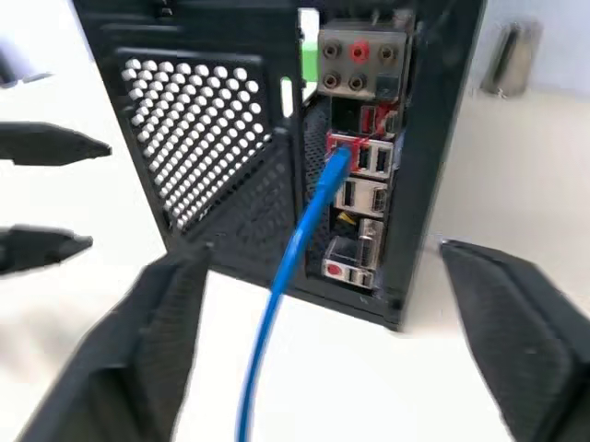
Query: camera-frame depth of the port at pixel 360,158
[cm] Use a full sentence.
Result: The port at pixel 360,158 appears at a camera distance of 17.5 cm.
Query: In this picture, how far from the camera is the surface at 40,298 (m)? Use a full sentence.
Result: The depth of the surface at 40,298 is 0.268 m.
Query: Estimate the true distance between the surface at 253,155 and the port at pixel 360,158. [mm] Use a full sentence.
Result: The surface at 253,155 and the port at pixel 360,158 are 58 mm apart.
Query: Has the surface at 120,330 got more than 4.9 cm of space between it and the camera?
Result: yes
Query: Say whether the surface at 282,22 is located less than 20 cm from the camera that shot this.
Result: yes
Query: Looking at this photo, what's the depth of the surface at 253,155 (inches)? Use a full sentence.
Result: From where the picture was taken, the surface at 253,155 is about 7.8 in away.
